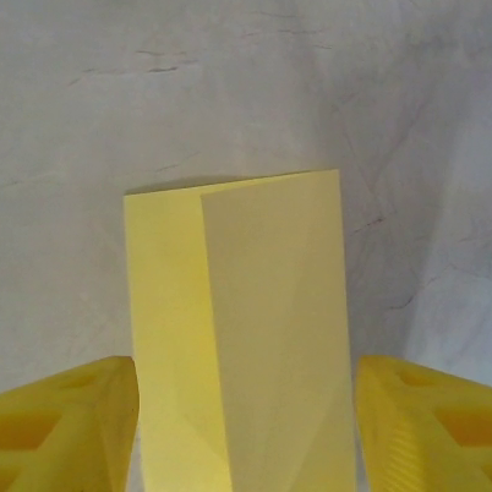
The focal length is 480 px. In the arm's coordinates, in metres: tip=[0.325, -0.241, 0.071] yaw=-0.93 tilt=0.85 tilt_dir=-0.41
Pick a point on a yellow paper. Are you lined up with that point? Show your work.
Yellow paper: pixel (244, 411)
Where the gripper would land if lowered vertically: (111, 322)
Offset right in the picture: about 0.019 m
Offset up in the picture: about -0.020 m
Picture right, in the arm's axes = (cos(yaw), sin(yaw)) = (cos(-0.93), sin(-0.93)) = (0.598, -0.802)
Picture up, in the arm's axes = (-sin(yaw), cos(yaw)) = (0.802, 0.598)
Move = offset right * picture right + offset up * picture up = 0.019 * (0.598, -0.802) + (-0.020) * (0.802, 0.598) = (-0.005, -0.027) m
New position = tip + move = (0.325, -0.241) + (-0.005, -0.027) = (0.320, -0.268) m
Length of the move = sqrt((-0.005)^2 + (-0.027)^2) = 0.027 m
Lined up (within 0.02 m)? 0.027 >= 0.02, so no
